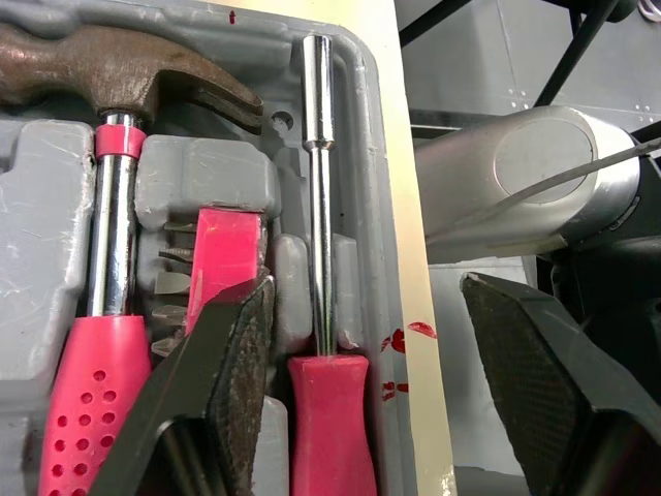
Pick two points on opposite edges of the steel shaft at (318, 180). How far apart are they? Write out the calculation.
Real size ≈ 9.2 cm
Edges: (316, 35), (322, 354)
Apparent size = √((322 - 316)² + (354 - 35)²) = 319 px
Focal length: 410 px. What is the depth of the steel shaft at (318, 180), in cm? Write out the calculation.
Distance = focal length · real size / apparent size = 410 · 9.2 / 319 = 11.8 cm
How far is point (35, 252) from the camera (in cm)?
9.2
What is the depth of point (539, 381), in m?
0.071
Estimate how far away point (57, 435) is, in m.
0.085
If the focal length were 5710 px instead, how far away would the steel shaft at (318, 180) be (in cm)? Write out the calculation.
Distance = focal length · real size / apparent size = 5710 · 9.2 / 319 = 164.7 cm
